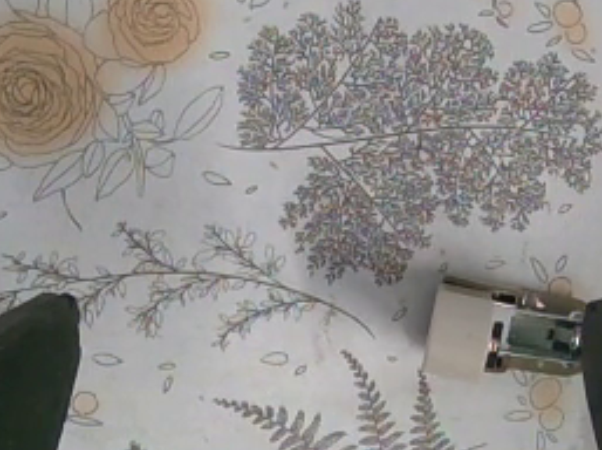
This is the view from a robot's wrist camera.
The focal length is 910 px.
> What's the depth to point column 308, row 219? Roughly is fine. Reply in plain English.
Point column 308, row 219 has a depth from the camera of 0.29 meters.
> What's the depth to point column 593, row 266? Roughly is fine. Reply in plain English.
Point column 593, row 266 has a depth from the camera of 0.32 meters.
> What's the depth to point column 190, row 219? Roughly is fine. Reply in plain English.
Point column 190, row 219 has a depth from the camera of 0.28 meters.
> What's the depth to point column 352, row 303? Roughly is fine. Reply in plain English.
Point column 352, row 303 has a depth from the camera of 0.29 meters.
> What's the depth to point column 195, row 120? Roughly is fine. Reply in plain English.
Point column 195, row 120 has a depth from the camera of 0.28 meters.
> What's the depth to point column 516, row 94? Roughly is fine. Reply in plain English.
Point column 516, row 94 has a depth from the camera of 0.31 meters.
